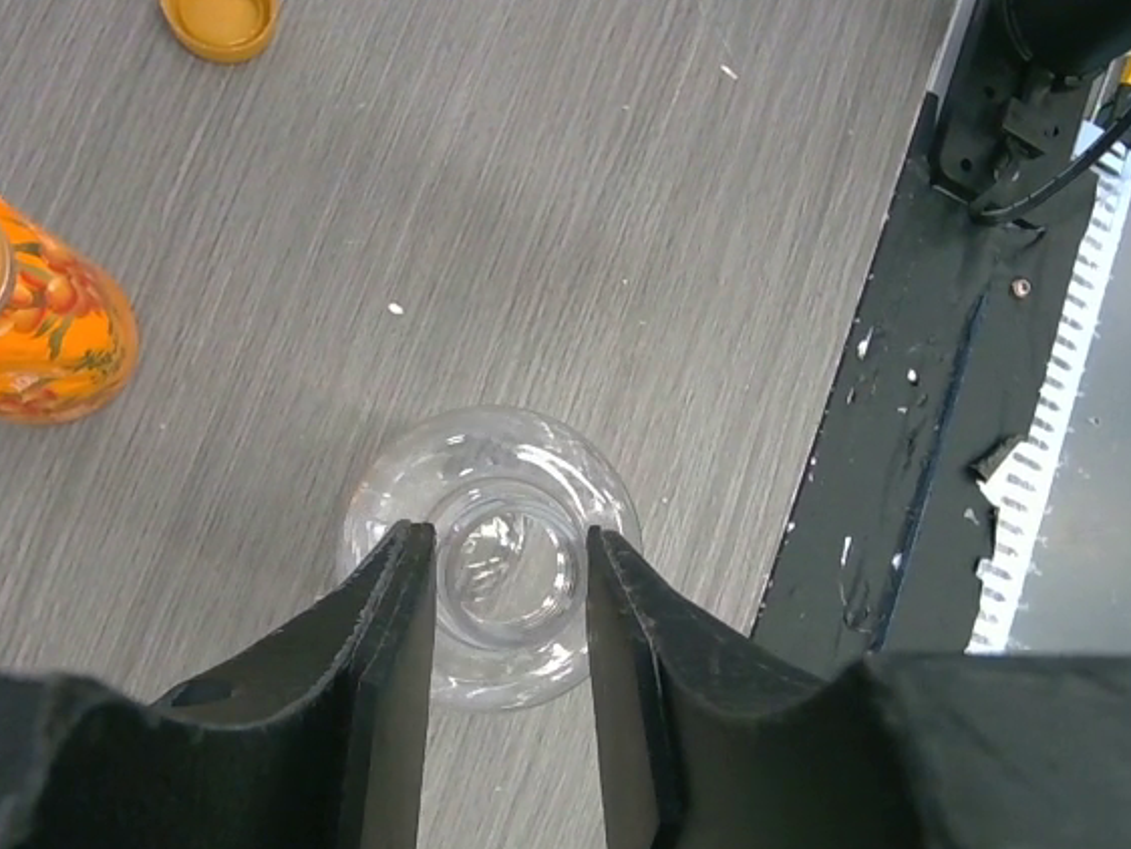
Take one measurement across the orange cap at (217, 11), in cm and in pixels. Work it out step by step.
True size ≈ 4.2 cm
Edges: (159, 11), (278, 11)
Size in the image = 278 - 159 = 119 px
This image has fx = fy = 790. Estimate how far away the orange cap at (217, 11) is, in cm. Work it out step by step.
Depth = focal length × true size / size in the image = 790 × 4.2 / 119 = 27.9 cm
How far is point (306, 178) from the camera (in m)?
0.303
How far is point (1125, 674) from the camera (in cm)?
3.5
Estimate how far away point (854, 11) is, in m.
0.369
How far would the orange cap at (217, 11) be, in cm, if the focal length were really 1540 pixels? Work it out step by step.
Depth = focal length × true size / size in the image = 1540 × 4.2 / 119 = 54.4 cm
